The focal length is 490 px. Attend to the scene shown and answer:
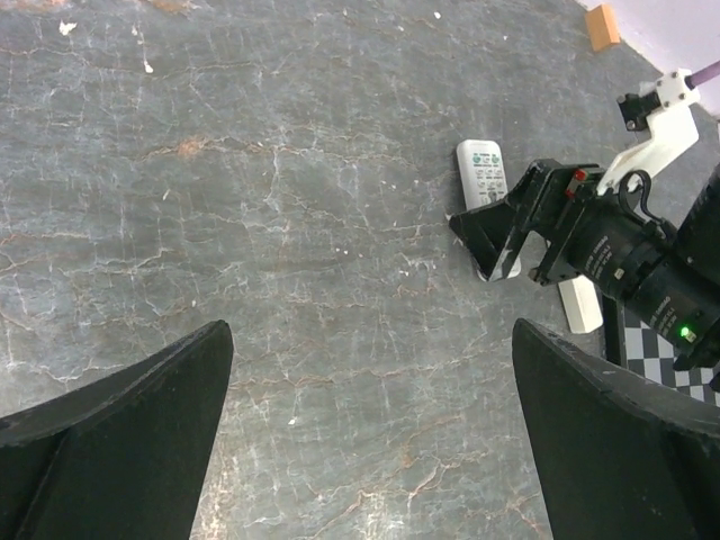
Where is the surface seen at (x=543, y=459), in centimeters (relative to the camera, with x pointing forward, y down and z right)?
(11.9, 4.7, 4.6)

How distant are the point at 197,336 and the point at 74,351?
19.5cm

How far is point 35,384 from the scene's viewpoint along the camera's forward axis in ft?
0.88

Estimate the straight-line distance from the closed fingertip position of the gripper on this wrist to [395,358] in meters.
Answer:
0.25

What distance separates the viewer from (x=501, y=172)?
1.509ft

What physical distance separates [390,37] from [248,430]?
1.151ft

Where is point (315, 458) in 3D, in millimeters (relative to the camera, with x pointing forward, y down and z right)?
(347, 134, -31)

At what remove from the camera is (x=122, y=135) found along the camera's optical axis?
30.8 centimetres

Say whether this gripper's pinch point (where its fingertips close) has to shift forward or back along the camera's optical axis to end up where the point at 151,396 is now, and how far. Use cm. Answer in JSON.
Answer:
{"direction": "back", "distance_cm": 5.2}

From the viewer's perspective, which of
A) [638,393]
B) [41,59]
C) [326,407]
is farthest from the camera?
[326,407]

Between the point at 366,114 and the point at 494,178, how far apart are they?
0.14 meters

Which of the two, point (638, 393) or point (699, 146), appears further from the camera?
point (699, 146)

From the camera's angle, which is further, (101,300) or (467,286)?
(467,286)

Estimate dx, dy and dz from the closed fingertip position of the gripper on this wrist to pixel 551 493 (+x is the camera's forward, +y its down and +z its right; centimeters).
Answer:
(-3.5, 3.4, 4.3)

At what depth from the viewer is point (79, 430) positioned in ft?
0.24

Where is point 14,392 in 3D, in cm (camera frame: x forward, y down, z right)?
(26.3, 6.5, -18.4)

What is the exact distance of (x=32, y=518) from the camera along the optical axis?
2.55 inches

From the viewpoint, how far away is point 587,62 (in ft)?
2.00

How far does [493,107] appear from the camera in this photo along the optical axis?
500 mm

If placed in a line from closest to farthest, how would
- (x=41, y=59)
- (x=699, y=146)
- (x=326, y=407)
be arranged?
(x=41, y=59) < (x=326, y=407) < (x=699, y=146)

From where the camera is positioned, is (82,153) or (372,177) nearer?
(82,153)

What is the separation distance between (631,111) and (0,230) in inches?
15.12

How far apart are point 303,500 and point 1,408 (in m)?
0.19

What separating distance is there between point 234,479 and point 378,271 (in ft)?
0.60

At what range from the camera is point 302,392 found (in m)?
0.35

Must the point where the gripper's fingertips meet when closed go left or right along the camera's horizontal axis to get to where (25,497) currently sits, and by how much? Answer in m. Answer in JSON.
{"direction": "left", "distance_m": 0.046}

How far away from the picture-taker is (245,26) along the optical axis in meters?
0.36
